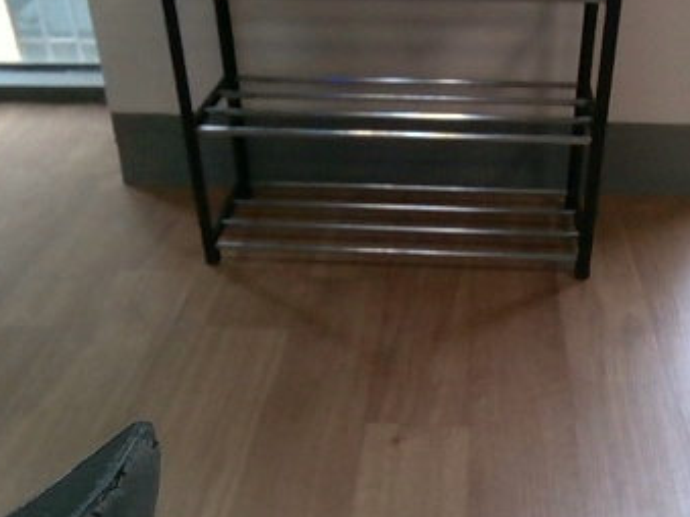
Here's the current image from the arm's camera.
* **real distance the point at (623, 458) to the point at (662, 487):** 46 mm.
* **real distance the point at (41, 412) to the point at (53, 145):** 724 mm.
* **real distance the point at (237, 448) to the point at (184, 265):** 365 mm.
